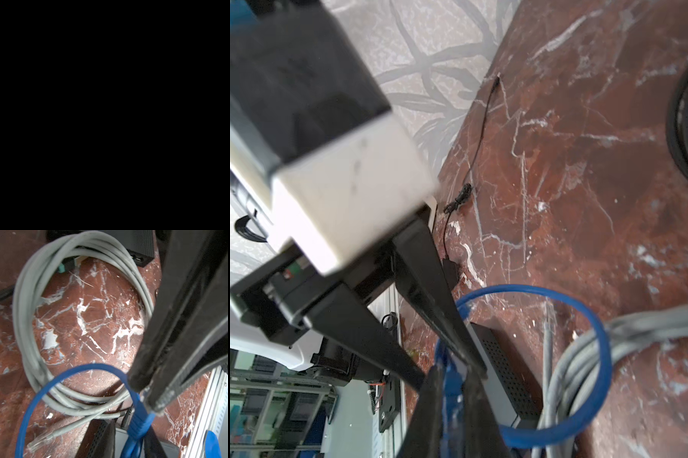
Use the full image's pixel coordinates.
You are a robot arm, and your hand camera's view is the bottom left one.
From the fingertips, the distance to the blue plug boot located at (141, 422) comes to 1 inch.
